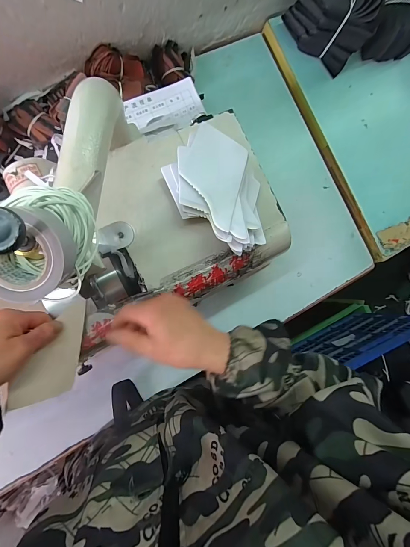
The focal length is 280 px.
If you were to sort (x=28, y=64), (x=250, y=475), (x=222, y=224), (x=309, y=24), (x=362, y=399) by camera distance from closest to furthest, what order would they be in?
(x=250, y=475) < (x=362, y=399) < (x=222, y=224) < (x=28, y=64) < (x=309, y=24)

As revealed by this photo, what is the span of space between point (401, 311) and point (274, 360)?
1.629m

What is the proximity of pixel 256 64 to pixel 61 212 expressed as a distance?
584 millimetres

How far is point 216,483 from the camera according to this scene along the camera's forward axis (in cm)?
25.3

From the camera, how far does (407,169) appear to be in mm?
620

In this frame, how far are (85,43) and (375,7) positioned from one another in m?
0.470

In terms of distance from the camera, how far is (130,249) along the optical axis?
0.366 m

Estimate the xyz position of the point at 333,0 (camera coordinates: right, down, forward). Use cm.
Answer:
(21.7, -46.2, 49.6)

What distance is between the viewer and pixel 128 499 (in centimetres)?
26.9

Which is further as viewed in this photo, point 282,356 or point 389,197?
point 389,197

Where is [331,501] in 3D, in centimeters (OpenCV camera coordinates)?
(10.0, 18.1, 22.6)

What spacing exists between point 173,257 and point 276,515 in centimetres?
27.9

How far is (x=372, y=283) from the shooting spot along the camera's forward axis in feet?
4.870

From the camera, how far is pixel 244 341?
1.007 ft

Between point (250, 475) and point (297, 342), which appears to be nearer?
point (250, 475)

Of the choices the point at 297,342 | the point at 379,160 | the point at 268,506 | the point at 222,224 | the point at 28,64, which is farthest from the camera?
the point at 297,342

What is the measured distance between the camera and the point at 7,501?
0.849m

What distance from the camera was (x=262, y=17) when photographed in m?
0.568

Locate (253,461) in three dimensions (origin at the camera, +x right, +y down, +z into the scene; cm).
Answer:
(4.0, 16.0, 24.1)

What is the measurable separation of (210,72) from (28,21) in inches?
12.61

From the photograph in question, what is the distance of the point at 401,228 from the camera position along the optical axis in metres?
0.615

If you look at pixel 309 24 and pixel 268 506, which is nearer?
pixel 268 506

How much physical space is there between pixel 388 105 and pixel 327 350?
24.29 inches
